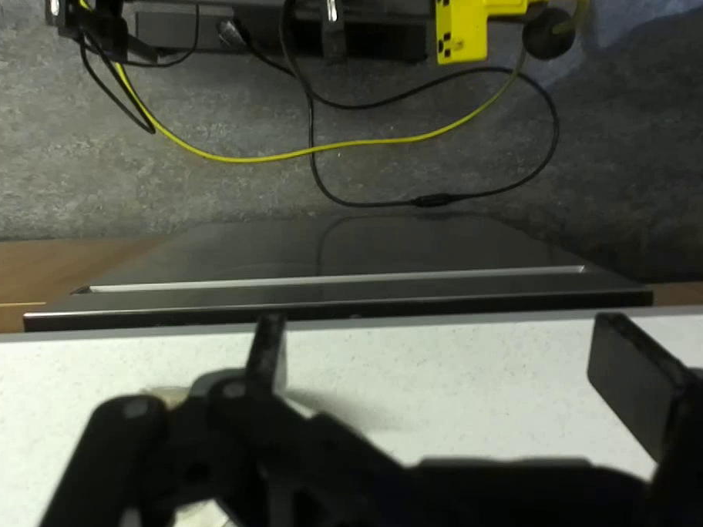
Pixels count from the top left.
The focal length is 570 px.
camera to the point at column 106, row 131 distance pls
No need to be exact.
1.3 m
Taking the point at column 12, row 285 as the closer one, how much farther is the point at column 552, row 79? No need to be exact.
0.5 m
Estimate the distance from the camera to the point at column 589, row 328. No need to be exact.
0.5 m
